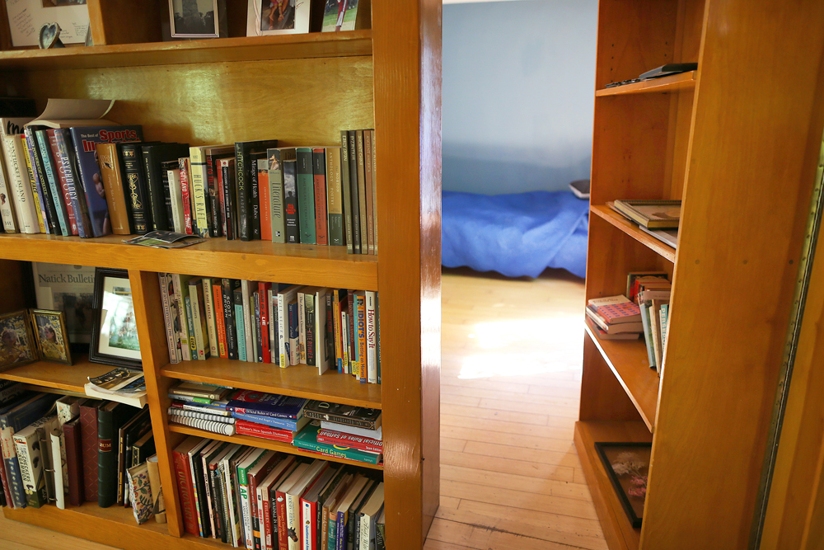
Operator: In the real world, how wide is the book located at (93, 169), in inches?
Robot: Approximately 6.6 in.
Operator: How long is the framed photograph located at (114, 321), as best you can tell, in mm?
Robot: Maybe 254 mm.
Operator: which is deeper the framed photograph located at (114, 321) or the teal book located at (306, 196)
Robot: The framed photograph is more distant.
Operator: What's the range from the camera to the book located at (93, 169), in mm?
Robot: Estimated at 1724 mm.
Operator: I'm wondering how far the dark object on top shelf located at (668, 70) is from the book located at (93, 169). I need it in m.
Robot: Straight line: 1.334 m.
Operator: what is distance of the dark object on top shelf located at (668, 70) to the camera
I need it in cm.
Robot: It's 150.9 cm away.
